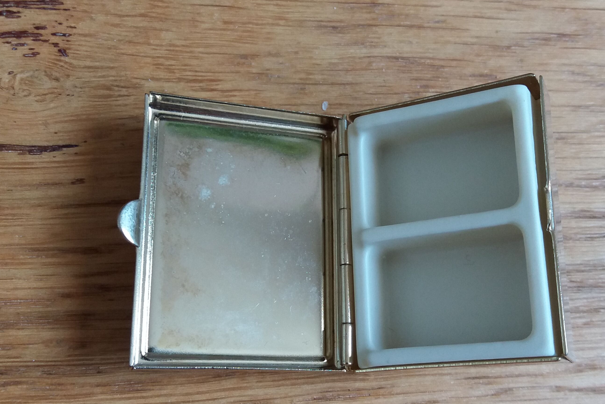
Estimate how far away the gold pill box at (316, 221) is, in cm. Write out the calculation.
Edge pixels: (122, 235), (555, 213)
True size ~ 7.9 cm
Size in the image = sqrt((555 - 122)**2 + (235 - 213)**2) = 434 px
Focal length ~ 780 px
Depth = focal length * true size / size in the image = 780 * 7.9 / 434 = 14.2 cm
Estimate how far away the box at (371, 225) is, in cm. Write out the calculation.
Edge pixels: (117, 227), (554, 207)
True size ~ 8.0 cm
Size in the image = sqrt((554 - 117)**2 + (227 - 207)**2) = 437 px
Depth = focal length * true size / size in the image = 780 * 8.0 / 437 = 14.3 cm
